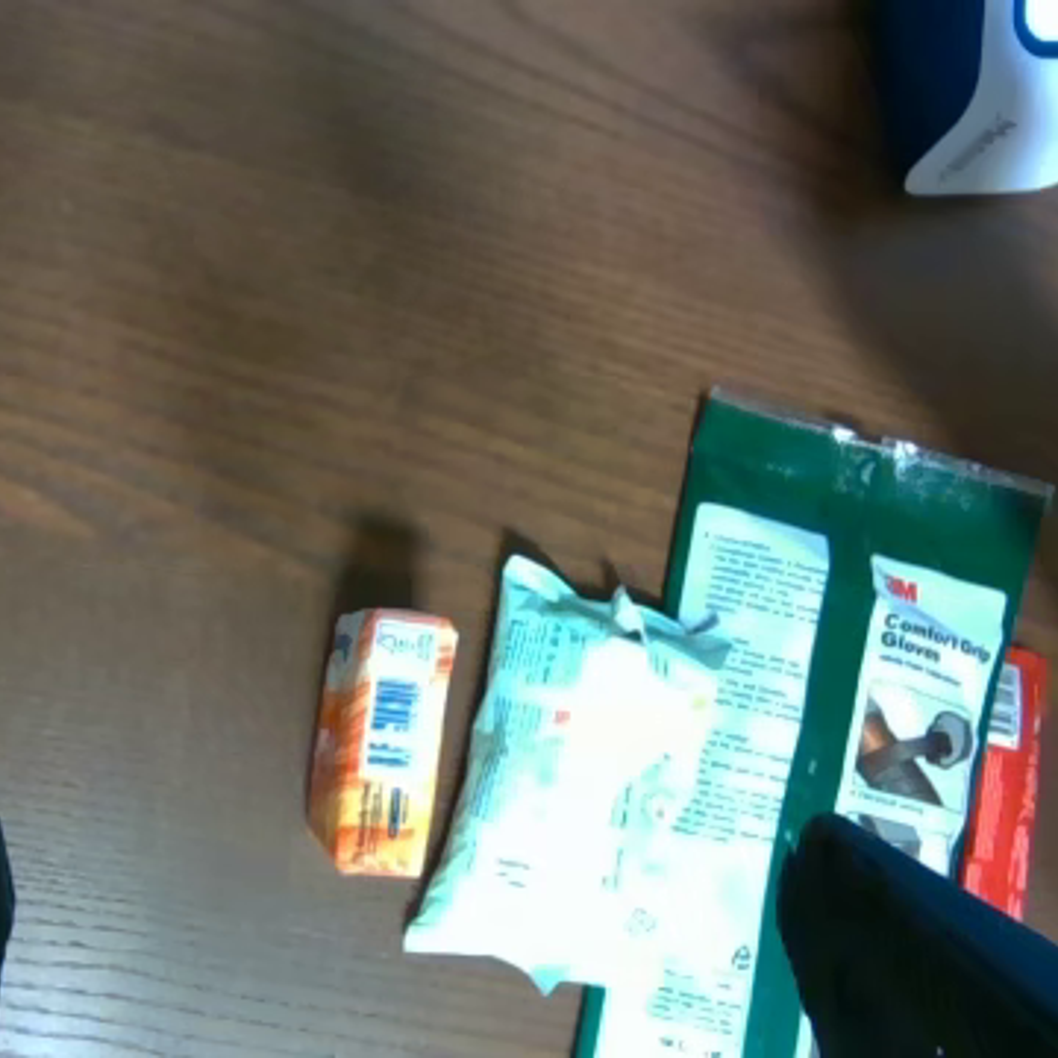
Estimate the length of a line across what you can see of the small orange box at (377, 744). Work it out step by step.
Actual size ≈ 7.4 cm
Opposite edges: (359, 874), (397, 612)
Size in pixels = √((397 − 359)² + (874 − 612)²) = 265 px
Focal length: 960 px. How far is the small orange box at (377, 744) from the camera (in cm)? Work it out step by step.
Distance from the camera = focal length × actual size ÷ size in pixels = 960 × 7.4 ÷ 265 = 26.8 cm
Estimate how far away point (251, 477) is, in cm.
32.6
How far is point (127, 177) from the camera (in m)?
0.330
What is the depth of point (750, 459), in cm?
35.9
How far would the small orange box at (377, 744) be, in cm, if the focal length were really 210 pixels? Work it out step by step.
Distance from the camera = focal length × actual size ÷ size in pixels = 210 × 7.4 ÷ 265 = 5.9 cm
